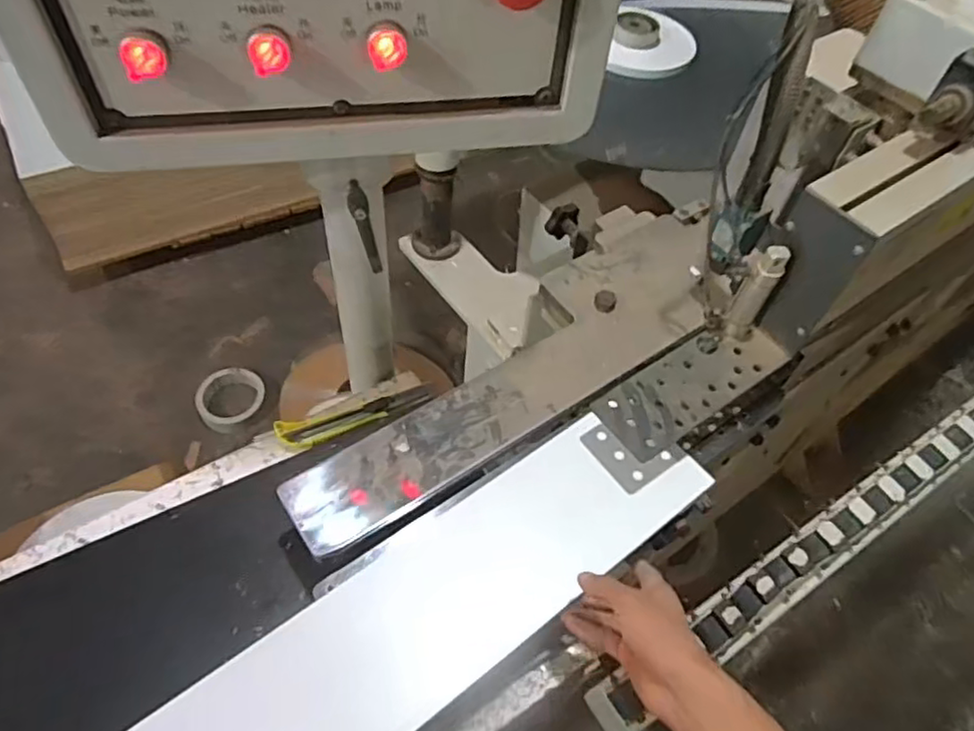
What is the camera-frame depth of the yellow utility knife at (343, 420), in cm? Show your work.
Edges: (276, 436), (431, 398)
Real span across the view ≈ 19.5 cm
Apparent span = √((431 - 276)² + (436 - 398)²) = 160 px
Focal length ≈ 660 px
Distance from the camera = focal length · real span / apparent span = 660 · 19.5 / 160 = 80.4 cm
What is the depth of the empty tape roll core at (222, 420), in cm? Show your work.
Edges: (194, 399), (264, 399)
Real span across the view ≈ 19.7 cm
Apparent span = 264 - 194 = 70 px
Distance from the camera = focal length · real span / apparent span = 660 · 19.7 / 70 = 185.7 cm
